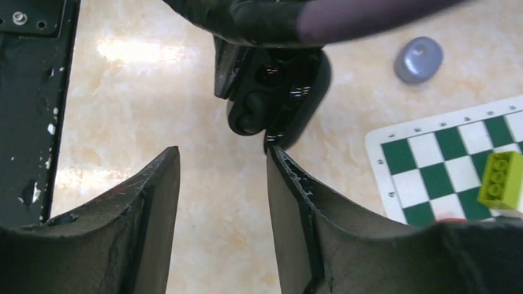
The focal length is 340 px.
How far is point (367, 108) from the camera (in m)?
0.403
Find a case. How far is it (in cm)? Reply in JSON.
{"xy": [281, 93], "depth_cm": 17.3}
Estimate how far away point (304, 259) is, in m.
0.078
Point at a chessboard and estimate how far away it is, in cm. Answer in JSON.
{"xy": [466, 161], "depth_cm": 40.6}
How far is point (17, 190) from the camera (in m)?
0.315
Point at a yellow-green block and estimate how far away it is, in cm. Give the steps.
Location: (501, 180)
Opposite edges: (495, 208), (509, 152)
Apparent size = sqrt((509 - 495)^2 + (208 - 152)^2) = 58 px
Real size: about 6.8 cm
Distance = focal length * real size / apparent size = 340 * 6.8 / 58 = 39.9 cm
